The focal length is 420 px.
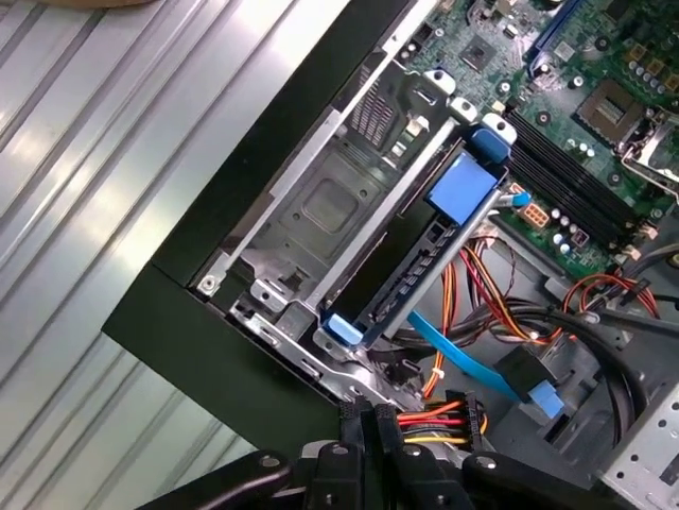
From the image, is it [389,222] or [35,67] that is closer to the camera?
[389,222]

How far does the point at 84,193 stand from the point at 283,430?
28.4 cm

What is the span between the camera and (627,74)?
32.9cm

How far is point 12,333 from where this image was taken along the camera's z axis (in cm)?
34.9

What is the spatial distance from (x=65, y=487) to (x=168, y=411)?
109 mm

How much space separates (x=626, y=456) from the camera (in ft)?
0.623

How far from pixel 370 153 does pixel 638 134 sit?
8.39 inches

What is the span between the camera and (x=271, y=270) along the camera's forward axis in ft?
0.723

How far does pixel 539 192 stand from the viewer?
0.327 m

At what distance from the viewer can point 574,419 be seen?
0.336m

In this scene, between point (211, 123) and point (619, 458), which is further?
point (211, 123)

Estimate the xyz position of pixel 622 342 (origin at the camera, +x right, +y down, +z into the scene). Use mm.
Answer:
(195, 57, 287)

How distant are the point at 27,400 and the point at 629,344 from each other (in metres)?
0.469

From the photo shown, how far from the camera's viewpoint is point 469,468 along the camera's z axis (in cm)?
10.1

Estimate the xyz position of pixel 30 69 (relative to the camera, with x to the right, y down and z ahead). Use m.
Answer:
(-0.253, -0.156, 0.339)

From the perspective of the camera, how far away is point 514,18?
32.6 cm

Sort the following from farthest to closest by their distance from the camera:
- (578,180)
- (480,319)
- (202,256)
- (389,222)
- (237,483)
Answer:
(578,180)
(480,319)
(389,222)
(202,256)
(237,483)
